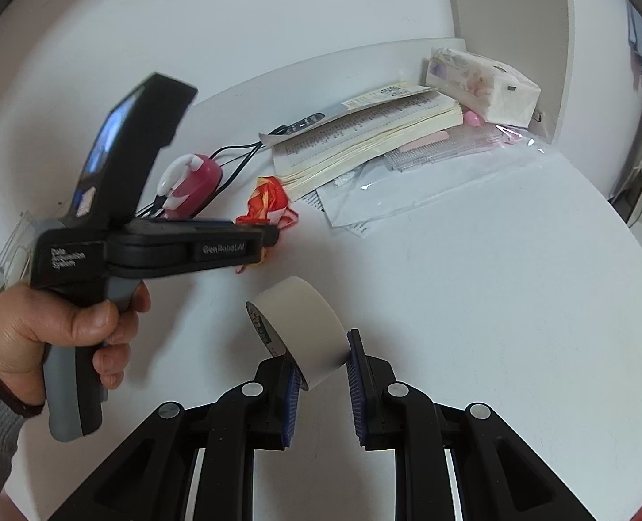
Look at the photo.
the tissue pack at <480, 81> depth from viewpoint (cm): 20.5
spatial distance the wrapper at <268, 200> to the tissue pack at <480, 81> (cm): 25.8
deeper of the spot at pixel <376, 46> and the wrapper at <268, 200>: spot at pixel <376, 46>
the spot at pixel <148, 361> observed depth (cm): 20.8
